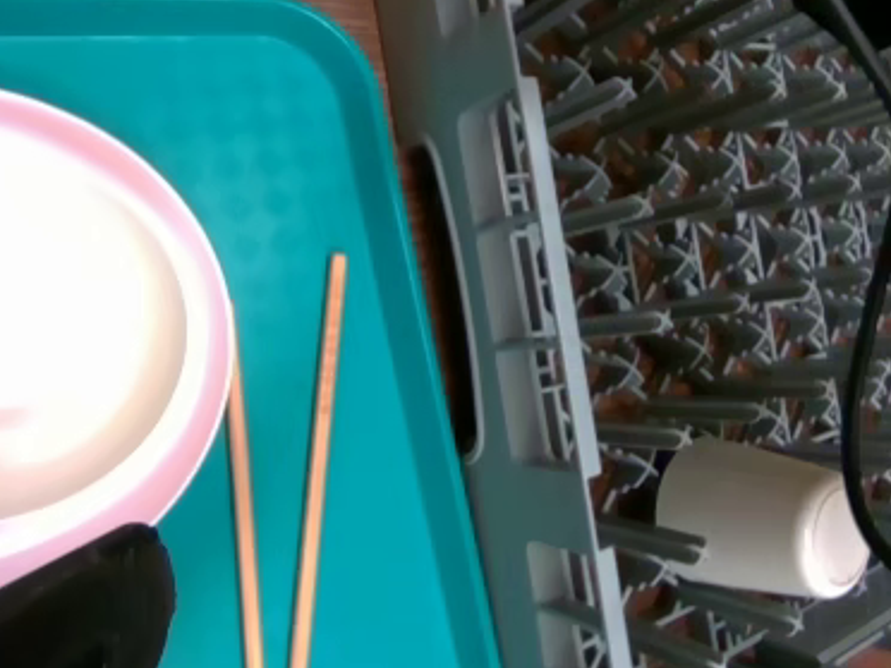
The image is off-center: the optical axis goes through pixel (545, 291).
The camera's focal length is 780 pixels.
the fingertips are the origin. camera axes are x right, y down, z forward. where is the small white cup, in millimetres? (98, 64, 274)
